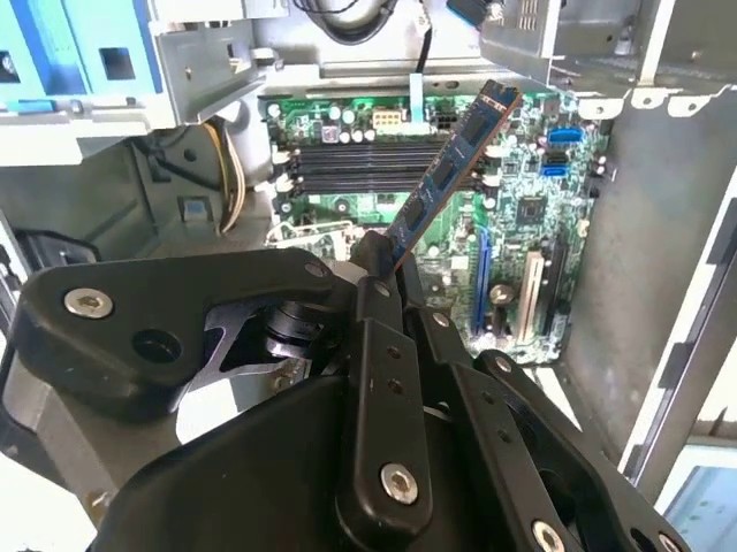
The point at 548,280: more than 0.2m from the lens or not? Answer in JSON. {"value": true}
What distance separates the ram at 443,173 from the camera (m)? No need to be exact. Answer in JSON. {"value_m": 0.14}
How much further from the camera does the point at 553,365 appear to be than the point at 321,419 (m)? No need to be exact. Answer in JSON. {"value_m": 0.35}
How far does the point at 446,24 lie from the point of view of this shot (m)? No need to be exact. Answer in JSON. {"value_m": 0.30}
In this image, is the point at 510,205 over 0.27m away from the camera? Answer in JSON. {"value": true}
Estimate, in the real 3D scene, the distance from the point at 501,345 to the ram at 443,173. (in m) No need to be exact. Answer in JSON. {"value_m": 0.31}
Is the point at 243,235 at a shallower depth than the point at 501,345? Answer in JSON. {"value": true}
The point at 548,280 is how far from the point at 553,365 (m)? No need to be exact. Answer in JSON. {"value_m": 0.10}
